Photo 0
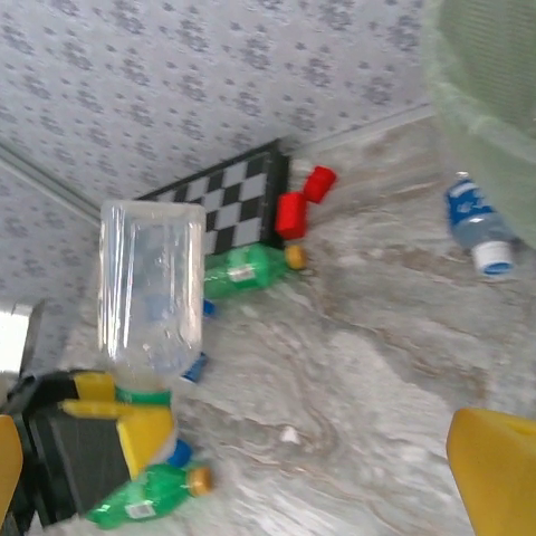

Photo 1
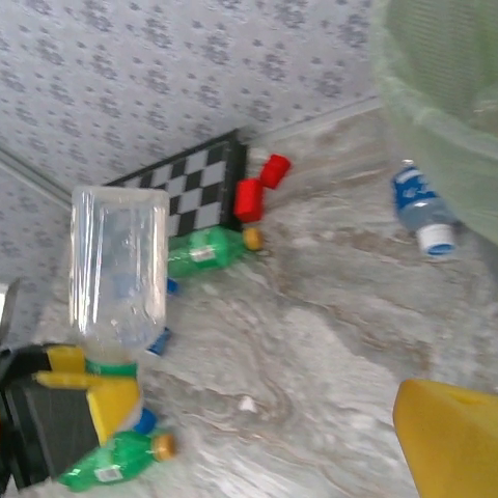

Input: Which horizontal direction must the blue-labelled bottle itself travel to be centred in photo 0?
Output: Left.
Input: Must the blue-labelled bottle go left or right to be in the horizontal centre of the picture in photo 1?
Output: Left.
